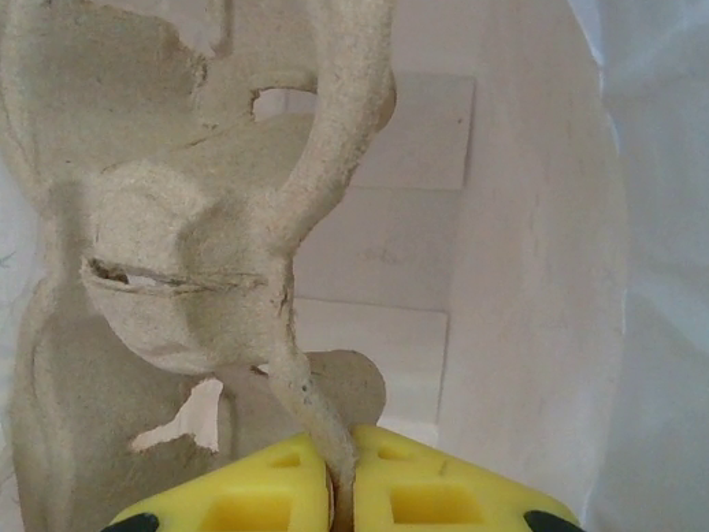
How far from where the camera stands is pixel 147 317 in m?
0.090

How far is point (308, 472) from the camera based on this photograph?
74 mm

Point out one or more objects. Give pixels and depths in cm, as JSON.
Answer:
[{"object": "pulp tray", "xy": [170, 238], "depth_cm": 8.6}]

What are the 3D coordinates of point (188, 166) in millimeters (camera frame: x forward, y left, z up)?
(91, 29, 17)

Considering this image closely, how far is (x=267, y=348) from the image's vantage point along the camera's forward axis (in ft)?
0.295

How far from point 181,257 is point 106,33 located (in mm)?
60

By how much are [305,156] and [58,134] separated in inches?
2.69

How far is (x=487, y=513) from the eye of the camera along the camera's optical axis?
2.55 inches

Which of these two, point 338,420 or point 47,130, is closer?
point 338,420

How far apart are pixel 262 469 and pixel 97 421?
0.202 ft

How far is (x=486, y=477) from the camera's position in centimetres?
7.3

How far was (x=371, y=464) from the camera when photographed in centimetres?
7.7

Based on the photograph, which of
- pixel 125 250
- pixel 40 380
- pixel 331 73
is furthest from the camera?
pixel 40 380

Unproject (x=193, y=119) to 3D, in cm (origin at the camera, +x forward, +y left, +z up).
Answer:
(11.0, 3.4, 3.1)

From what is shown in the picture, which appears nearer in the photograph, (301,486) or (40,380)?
(301,486)

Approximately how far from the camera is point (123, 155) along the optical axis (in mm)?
110

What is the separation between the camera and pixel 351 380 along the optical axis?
10.6cm

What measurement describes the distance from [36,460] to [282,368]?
0.244 ft
